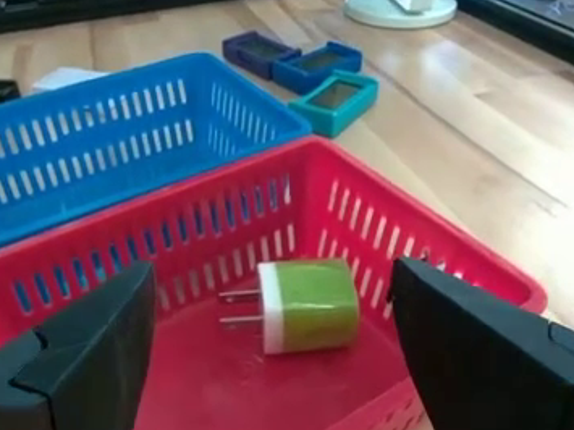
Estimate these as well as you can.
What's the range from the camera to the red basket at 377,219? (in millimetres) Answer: 209
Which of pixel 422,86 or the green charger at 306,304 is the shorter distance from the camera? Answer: green charger at 306,304
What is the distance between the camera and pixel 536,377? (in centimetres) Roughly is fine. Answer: 7
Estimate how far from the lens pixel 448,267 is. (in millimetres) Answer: 187
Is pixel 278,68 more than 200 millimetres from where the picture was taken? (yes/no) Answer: yes
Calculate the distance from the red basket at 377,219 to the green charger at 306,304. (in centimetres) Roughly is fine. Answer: 4
